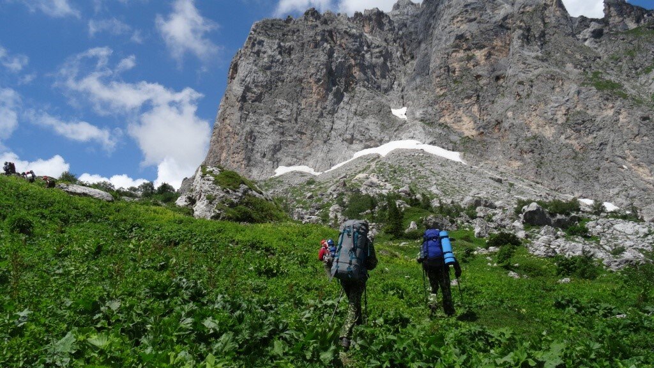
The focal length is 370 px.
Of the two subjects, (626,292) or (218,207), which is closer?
(626,292)

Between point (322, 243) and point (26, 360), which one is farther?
point (322, 243)

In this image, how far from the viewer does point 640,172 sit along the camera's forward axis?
237 ft

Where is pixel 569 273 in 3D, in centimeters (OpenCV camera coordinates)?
(1289, 477, 1945)

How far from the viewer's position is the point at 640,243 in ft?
102

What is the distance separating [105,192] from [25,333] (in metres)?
22.4

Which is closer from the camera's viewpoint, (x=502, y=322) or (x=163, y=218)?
(x=502, y=322)

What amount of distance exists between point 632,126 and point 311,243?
87564 mm

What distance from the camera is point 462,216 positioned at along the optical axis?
152 feet

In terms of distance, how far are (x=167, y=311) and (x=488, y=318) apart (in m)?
7.77

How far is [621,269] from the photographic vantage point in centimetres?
2056

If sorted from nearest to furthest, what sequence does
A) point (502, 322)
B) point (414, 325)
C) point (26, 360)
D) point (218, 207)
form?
point (26, 360), point (414, 325), point (502, 322), point (218, 207)

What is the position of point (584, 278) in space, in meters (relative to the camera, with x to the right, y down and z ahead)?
(13.00, 4.76, 18.50)

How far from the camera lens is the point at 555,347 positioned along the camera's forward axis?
206 inches

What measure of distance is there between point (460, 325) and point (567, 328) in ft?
8.79

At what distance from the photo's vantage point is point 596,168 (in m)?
77.0

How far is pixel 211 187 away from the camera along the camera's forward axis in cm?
2750

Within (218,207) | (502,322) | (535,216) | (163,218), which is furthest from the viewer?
(535,216)

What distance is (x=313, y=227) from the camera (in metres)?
24.8

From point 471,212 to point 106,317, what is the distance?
46983 mm

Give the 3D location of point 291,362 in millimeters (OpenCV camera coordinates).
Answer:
(-492, 2477, 5074)

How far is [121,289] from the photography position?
26.2 ft

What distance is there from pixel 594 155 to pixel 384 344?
304 feet
